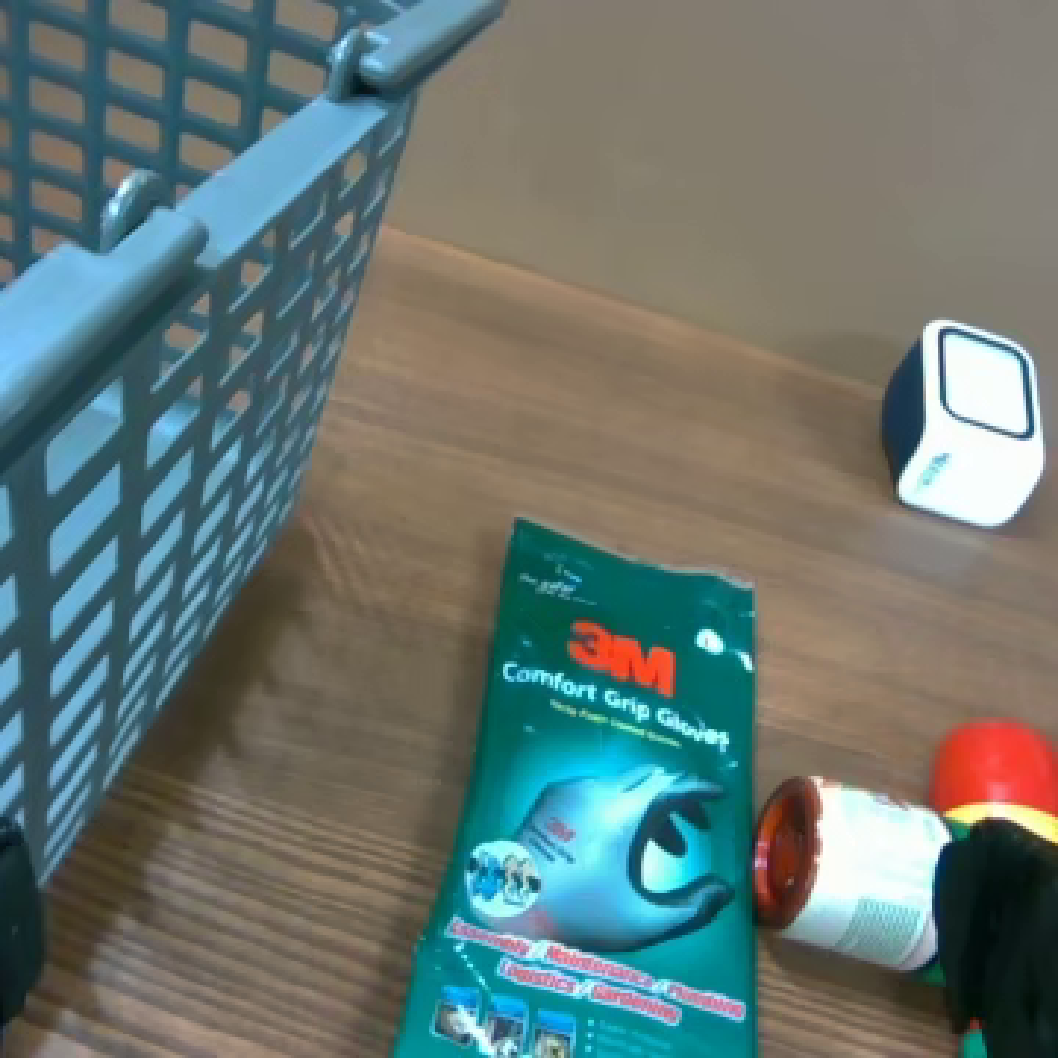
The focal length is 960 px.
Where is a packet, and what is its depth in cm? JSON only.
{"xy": [589, 941], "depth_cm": 35.8}
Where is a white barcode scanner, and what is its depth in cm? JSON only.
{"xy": [959, 424], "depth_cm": 62.5}
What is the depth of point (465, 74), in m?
0.660
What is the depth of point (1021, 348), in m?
0.673
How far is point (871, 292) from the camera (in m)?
0.714
